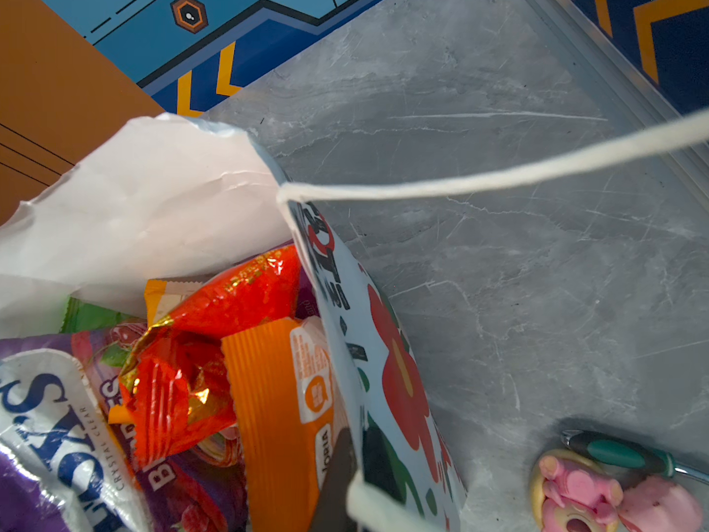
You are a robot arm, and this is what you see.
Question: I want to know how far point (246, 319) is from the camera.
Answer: Approx. 139 mm.

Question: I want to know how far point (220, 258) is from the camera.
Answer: Approx. 215 mm.

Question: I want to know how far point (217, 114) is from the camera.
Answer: Approx. 542 mm.

